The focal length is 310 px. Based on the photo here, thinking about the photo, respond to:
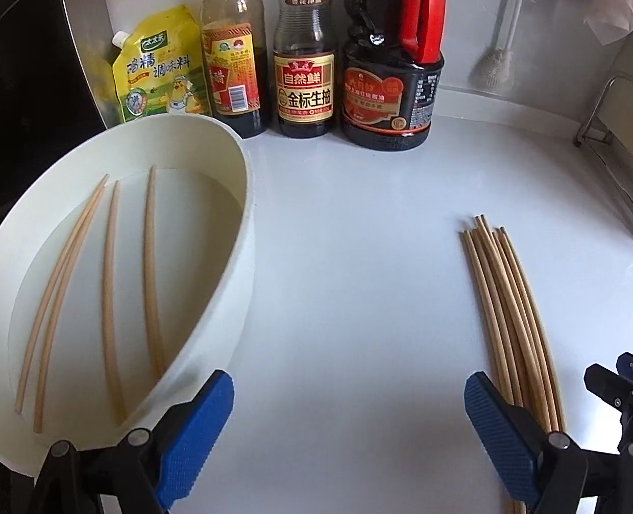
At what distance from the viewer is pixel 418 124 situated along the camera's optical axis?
288mm

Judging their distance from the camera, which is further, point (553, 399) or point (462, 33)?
point (462, 33)

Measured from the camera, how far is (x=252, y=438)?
16.1 centimetres

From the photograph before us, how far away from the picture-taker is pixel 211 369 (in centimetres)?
13.7

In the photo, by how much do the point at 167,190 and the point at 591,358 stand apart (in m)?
0.390

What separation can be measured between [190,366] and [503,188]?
31.8 cm

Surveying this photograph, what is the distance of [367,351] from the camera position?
7.47 inches

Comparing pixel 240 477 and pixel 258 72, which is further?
pixel 258 72

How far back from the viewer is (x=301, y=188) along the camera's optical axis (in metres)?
0.281

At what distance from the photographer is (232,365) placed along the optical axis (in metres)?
0.189

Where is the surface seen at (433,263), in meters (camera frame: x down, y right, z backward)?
(0.004, 0.088, -0.227)

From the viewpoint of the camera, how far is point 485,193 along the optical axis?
0.273 m

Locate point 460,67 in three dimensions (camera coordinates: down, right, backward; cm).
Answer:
(-25.1, 17.5, -31.9)

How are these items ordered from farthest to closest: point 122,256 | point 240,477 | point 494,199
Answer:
point 494,199 → point 122,256 → point 240,477

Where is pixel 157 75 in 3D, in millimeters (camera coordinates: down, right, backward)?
(-226, -199, -302)

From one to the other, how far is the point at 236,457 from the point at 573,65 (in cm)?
57.6

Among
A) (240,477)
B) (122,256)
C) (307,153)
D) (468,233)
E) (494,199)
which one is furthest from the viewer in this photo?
(307,153)

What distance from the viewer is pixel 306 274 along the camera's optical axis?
227 mm

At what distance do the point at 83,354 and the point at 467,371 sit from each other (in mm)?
265

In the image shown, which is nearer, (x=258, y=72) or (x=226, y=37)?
(x=226, y=37)

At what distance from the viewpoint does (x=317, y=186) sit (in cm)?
28.2

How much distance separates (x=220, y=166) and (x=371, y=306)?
16.2cm

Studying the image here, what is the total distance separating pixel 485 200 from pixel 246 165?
0.223m
